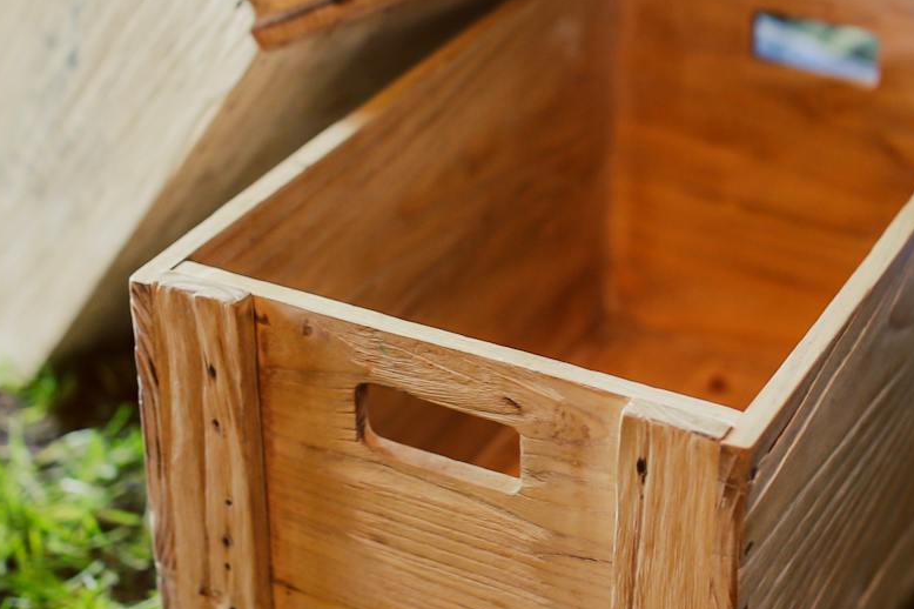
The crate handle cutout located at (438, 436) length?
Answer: about 0.10 m
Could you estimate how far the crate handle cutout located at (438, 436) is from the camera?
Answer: about 1.59 m
